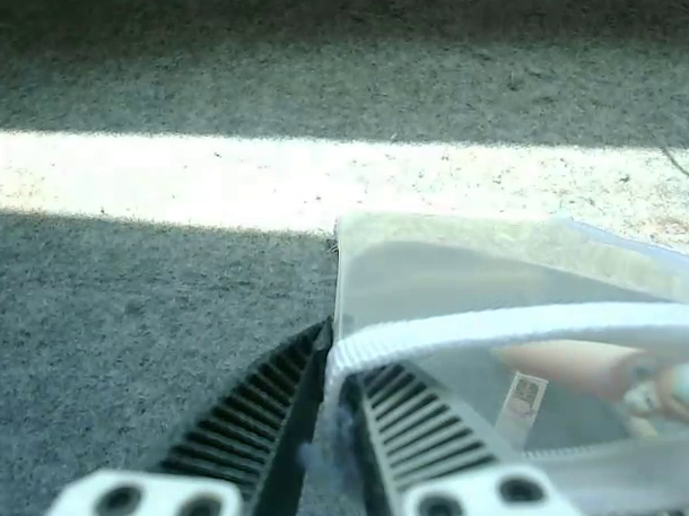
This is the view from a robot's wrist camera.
Give an estimate of the distance between the surface at x=137, y=17 and the surface at x=567, y=93. In inches, please.
12.4
Give me the range from the camera to the surface at x=258, y=111. In inches, please.
13.4
Let me check the distance from the surface at x=258, y=111 to the surface at x=93, y=104. In inches, please.
4.4
